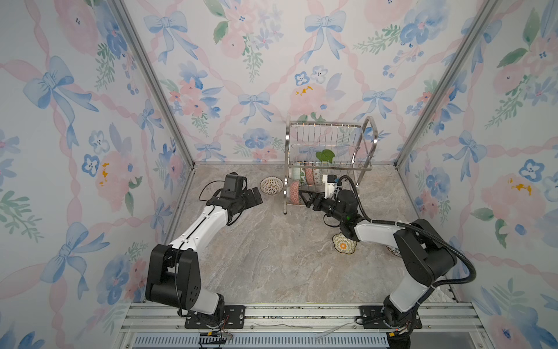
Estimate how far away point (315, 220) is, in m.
1.00
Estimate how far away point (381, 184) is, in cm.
114.4
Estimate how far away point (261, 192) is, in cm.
103.4
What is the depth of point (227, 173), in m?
1.19
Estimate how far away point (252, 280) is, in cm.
83.7
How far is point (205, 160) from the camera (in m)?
1.25
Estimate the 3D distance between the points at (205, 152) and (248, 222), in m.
0.51
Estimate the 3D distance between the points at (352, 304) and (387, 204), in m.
0.51
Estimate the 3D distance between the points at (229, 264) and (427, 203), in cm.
94.9
